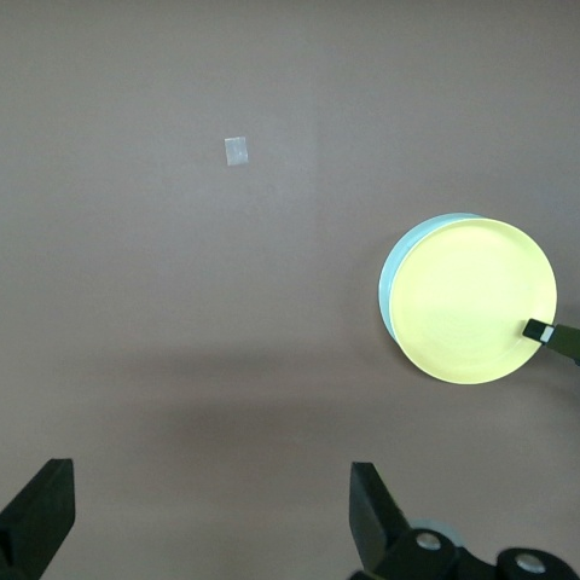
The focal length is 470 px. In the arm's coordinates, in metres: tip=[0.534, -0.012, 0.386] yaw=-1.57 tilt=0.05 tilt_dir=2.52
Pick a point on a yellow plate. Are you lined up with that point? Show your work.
Yellow plate: at (469, 286)
Spot straight below the gripper: (244, 305)
Error right in the image: about 0.253 m
Error up in the image: about 0.021 m
Image right, in the arm's axes = (cos(yaw), sin(yaw)) = (cos(-1.57), sin(-1.57)) = (0.001, -1.000)
Image up, in the arm's axes = (-sin(yaw), cos(yaw)) = (1.000, 0.001)
Move = error right * image right + error up * image up = 0.253 * (0.001, -1.000) + 0.021 * (1.000, 0.001) = (0.021, -0.253) m
Goal = tip + move = (0.534, -0.012) + (0.021, -0.253) = (0.555, -0.265) m
Length of the move = sqrt(0.021^2 + (-0.253)^2) = 0.254 m
Lined up (within 0.02 m)? 0.254 >= 0.02, so no
